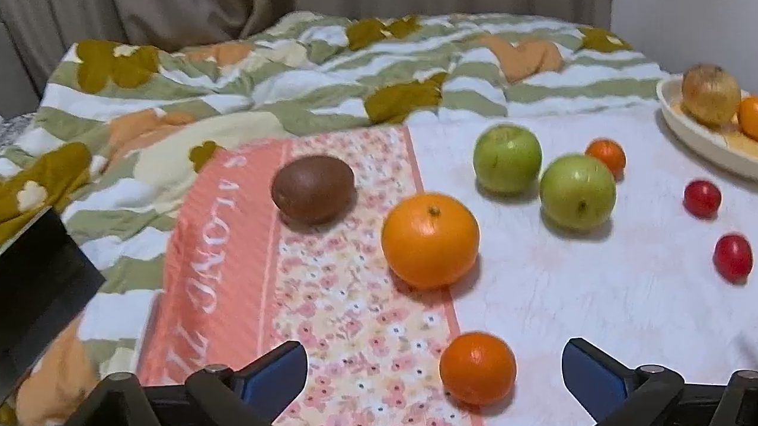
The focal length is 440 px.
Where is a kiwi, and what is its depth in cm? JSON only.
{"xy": [313, 189], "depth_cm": 29.3}
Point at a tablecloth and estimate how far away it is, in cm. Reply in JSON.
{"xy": [616, 284], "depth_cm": 26.8}
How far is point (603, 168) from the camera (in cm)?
28.3
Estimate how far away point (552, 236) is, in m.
0.300
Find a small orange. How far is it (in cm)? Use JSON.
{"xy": [477, 368], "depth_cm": 19.8}
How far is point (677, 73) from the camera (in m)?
1.102
